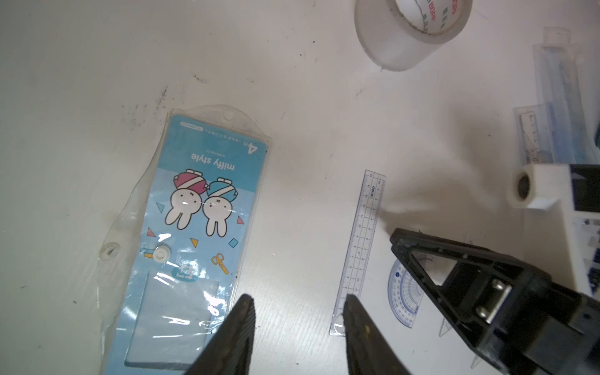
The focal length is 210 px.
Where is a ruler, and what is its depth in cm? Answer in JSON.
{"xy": [361, 250], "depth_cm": 22.0}
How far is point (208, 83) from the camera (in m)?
0.188
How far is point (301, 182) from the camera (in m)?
0.206
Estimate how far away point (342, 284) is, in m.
0.215
